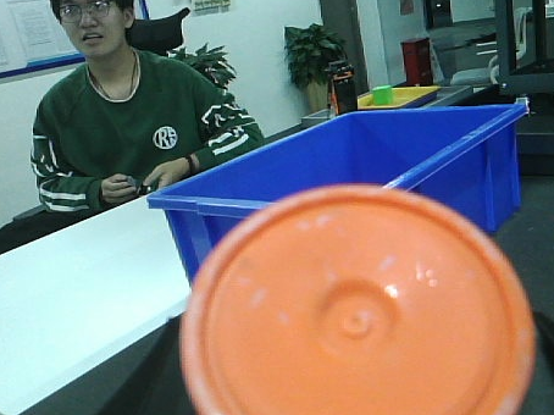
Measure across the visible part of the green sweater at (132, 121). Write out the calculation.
Real size ≈ 55.4 cm
Opposite edges: (32, 160), (219, 88)
Size in the image = sqrt((219 - 32)^2 + (160 - 88)^2) = 200 px
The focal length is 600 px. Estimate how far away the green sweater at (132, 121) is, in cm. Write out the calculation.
Distance from the camera = focal length * real size / size in the image = 600 * 55.4 / 200 = 166.2 cm
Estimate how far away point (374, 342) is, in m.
0.09
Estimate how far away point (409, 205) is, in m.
0.10
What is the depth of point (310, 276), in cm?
9.6
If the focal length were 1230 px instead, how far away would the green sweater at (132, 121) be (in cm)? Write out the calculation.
Distance from the camera = focal length * real size / size in the image = 1230 * 55.4 / 200 = 340.7 cm
